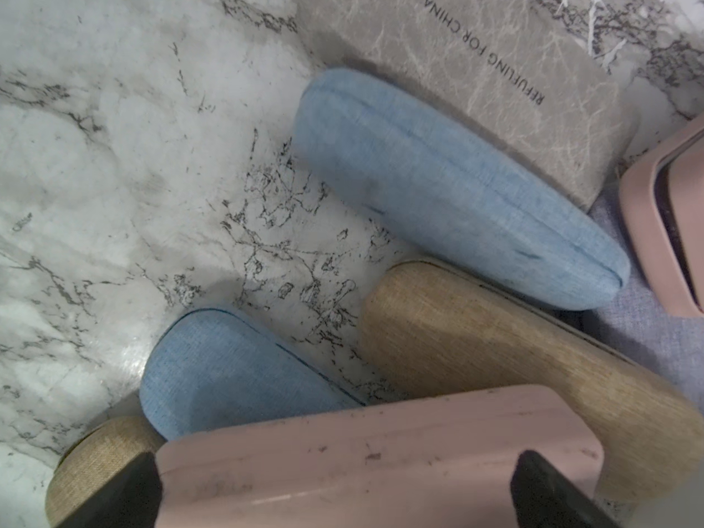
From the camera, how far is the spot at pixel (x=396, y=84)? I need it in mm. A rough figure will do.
That's 158 millimeters.
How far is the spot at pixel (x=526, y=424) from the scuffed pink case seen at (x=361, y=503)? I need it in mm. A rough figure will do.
I get 61 millimeters.
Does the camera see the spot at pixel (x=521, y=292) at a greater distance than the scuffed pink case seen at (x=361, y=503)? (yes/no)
Yes.
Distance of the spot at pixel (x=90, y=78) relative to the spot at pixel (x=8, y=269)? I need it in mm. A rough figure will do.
Close to 91 millimeters.
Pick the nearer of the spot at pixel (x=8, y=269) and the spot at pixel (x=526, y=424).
the spot at pixel (x=526, y=424)
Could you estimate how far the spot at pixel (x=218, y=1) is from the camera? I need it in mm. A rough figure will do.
Maybe 168 millimeters.
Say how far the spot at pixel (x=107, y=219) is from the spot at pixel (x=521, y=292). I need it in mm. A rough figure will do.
I get 197 millimeters.
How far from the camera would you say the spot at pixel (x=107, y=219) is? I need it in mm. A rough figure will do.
169 millimeters.
